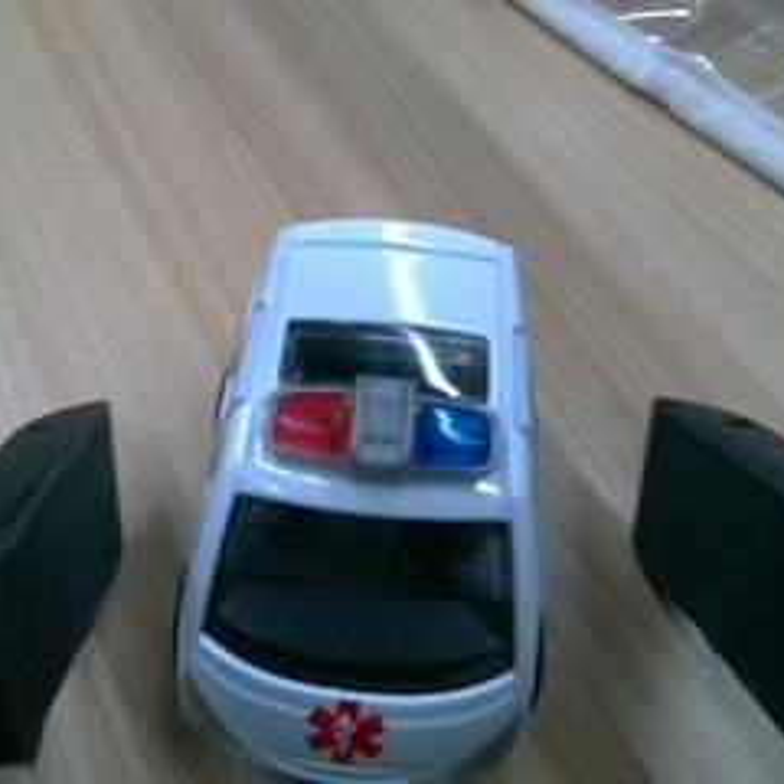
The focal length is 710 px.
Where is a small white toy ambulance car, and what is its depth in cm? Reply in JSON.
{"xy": [367, 491], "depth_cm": 6.9}
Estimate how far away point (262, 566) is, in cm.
7.2
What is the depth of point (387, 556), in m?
0.071
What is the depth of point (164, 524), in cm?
10.6
